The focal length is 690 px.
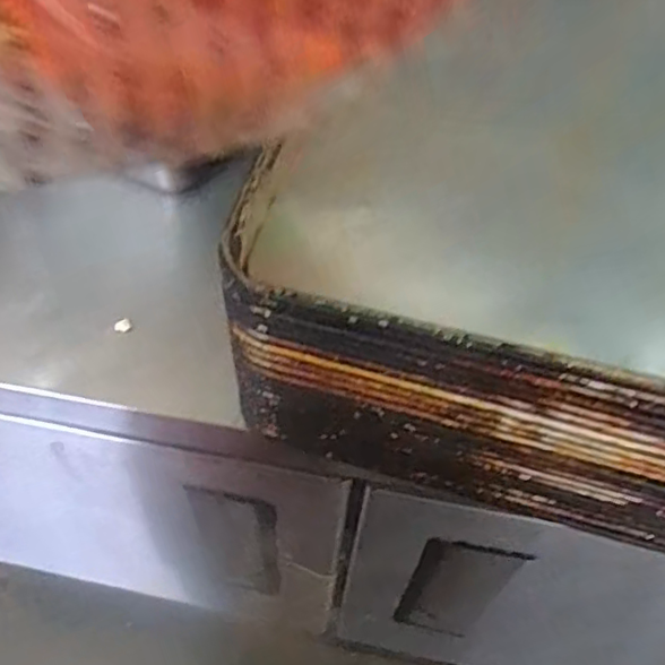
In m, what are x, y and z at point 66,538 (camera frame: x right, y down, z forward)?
(-0.391, 0.301, 0.932)

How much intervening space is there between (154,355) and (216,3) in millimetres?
415

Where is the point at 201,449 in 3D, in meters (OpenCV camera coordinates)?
(-0.125, 0.113, 0.632)

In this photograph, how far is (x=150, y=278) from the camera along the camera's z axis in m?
0.68

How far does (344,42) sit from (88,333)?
43.5 centimetres

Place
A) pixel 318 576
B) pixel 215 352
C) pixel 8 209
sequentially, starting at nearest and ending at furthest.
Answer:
pixel 215 352 → pixel 8 209 → pixel 318 576

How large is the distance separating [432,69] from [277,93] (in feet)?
1.25

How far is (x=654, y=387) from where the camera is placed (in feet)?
1.27

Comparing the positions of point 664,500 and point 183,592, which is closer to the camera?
point 664,500

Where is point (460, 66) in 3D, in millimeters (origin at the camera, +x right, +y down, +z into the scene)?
(95, -197, 644)

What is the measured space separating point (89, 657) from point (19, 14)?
4.169ft

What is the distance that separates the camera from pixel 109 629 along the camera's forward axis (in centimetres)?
121.5

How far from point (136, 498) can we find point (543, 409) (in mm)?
502

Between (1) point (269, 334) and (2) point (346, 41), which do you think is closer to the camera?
(2) point (346, 41)

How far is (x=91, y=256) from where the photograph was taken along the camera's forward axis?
697 millimetres

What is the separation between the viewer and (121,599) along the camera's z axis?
1231 millimetres

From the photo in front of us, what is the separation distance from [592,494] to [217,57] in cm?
36.9

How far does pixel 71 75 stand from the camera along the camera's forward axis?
229mm

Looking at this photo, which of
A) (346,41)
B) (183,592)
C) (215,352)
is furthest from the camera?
(183,592)

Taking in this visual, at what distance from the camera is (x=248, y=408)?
539mm

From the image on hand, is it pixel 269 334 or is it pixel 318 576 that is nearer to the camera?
pixel 269 334

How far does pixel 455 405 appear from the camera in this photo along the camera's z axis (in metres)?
0.45

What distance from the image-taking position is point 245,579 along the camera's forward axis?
914mm
